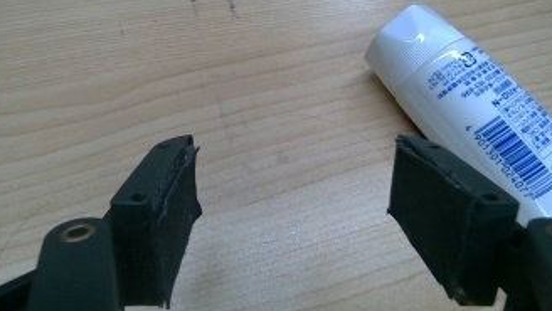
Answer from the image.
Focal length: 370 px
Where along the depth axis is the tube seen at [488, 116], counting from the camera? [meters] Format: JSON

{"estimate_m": 0.146}

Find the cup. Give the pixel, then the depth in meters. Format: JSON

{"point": null, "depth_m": null}

